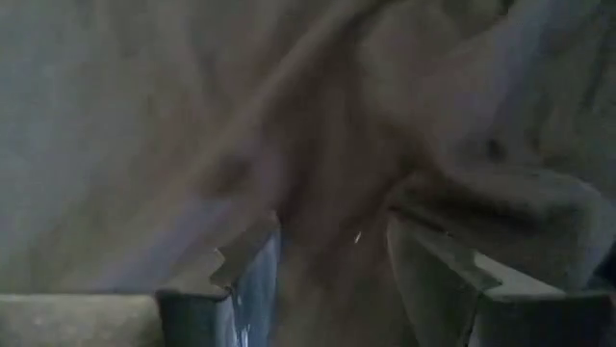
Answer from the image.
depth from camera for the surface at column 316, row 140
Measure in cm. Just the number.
11.8

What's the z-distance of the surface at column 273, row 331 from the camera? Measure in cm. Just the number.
11.6

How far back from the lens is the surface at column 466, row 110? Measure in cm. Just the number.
10.3

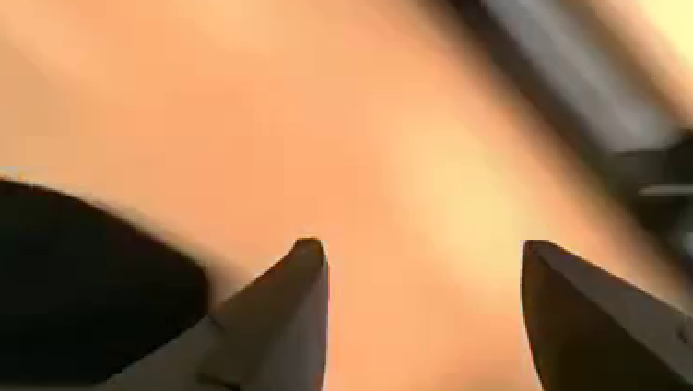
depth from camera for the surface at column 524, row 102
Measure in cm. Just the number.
29.2

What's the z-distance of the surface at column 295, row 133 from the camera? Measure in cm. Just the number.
23.5

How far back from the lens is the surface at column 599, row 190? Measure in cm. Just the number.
29.5

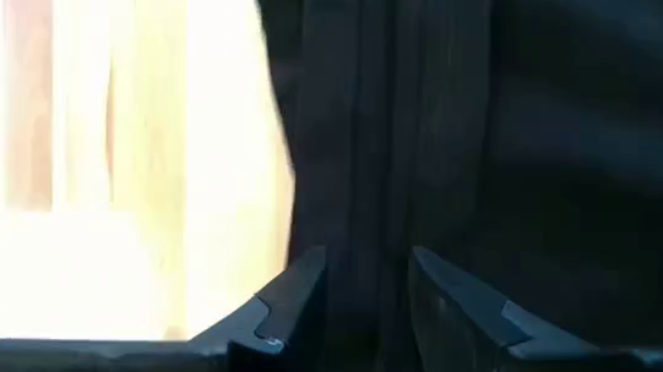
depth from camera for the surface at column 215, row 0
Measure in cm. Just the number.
16.1

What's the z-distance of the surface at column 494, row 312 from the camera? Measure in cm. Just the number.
7.0

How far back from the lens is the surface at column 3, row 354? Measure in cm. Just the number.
3.5

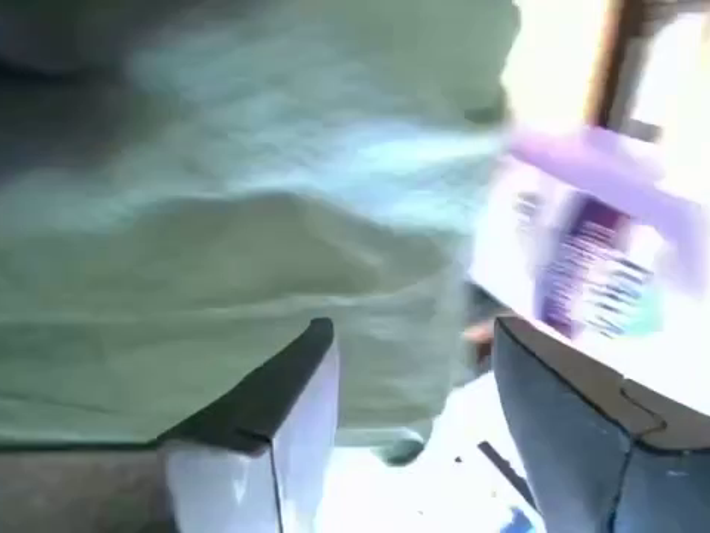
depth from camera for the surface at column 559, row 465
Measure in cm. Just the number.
7.6

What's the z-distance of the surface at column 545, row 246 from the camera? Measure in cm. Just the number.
21.7

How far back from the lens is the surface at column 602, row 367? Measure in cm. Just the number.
7.8

